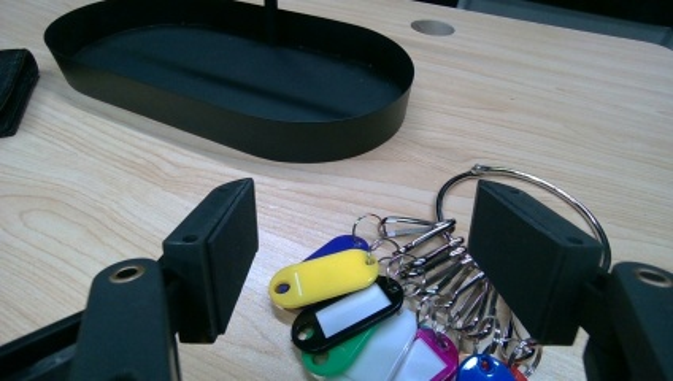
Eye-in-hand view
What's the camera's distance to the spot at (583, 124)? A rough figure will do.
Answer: 0.26 meters.
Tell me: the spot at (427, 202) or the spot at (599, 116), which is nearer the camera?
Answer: The spot at (427, 202).
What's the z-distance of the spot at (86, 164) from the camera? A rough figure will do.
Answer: 0.20 meters.
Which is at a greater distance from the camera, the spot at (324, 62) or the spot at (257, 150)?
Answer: The spot at (324, 62).
